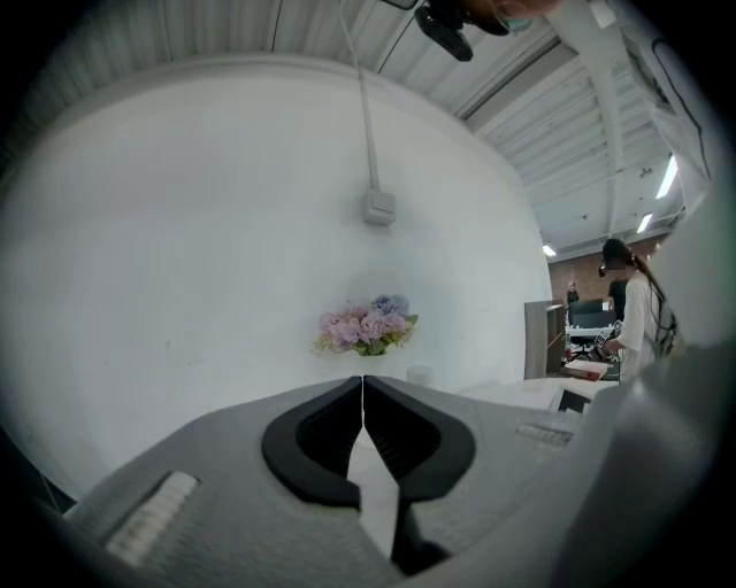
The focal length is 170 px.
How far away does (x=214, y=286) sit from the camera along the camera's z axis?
0.302 meters

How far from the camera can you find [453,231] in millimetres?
629

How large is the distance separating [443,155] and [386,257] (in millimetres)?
733

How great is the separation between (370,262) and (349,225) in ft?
0.381

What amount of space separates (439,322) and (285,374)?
0.467 metres

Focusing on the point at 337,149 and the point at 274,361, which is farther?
the point at 337,149

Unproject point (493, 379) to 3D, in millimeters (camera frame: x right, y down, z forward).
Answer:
(586, 403, 657)

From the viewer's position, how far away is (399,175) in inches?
21.75

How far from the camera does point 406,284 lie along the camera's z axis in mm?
499

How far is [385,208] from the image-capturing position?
447mm

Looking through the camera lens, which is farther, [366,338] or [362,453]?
[362,453]

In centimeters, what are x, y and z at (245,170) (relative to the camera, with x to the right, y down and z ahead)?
(-32.5, -32.7, 34.5)

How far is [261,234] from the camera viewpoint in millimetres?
355

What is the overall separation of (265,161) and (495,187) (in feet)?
4.429

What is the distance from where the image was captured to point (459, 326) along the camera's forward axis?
0.577 metres

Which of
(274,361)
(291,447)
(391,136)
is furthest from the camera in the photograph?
(391,136)

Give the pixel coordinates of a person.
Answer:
(634, 309)

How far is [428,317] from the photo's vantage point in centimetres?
52.0
